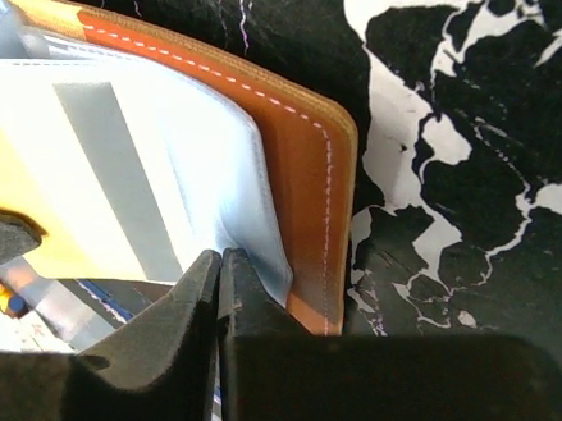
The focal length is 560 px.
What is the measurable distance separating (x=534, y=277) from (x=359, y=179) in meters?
0.033

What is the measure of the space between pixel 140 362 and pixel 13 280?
69.3 centimetres

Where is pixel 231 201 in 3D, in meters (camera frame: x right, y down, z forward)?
(-0.011, -0.002, 0.115)

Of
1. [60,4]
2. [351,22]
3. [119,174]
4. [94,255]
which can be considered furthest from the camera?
[94,255]

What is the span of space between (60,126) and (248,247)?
1.89 inches

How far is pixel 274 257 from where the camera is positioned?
0.398 feet

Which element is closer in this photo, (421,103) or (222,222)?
(421,103)

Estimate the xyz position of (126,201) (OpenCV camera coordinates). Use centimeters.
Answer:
(-3.7, -0.2, 13.1)

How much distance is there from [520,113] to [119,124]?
74 mm

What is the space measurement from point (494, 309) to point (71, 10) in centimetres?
9.5

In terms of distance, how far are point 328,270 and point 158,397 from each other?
64 mm

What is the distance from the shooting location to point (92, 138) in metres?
0.114

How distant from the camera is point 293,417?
0.032 meters

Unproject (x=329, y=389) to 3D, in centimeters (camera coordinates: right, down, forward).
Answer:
(0.3, 1.0, 3.2)

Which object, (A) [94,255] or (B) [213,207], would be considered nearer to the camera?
(B) [213,207]

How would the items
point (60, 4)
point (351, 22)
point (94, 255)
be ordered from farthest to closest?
point (94, 255), point (60, 4), point (351, 22)

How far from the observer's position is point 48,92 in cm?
10.5

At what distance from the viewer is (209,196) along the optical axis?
0.389 feet

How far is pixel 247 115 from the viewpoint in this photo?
9.5cm

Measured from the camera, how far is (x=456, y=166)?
85mm

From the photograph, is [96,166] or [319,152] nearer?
[319,152]

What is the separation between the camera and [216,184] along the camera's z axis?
4.46 inches

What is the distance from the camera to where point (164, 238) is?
0.141m
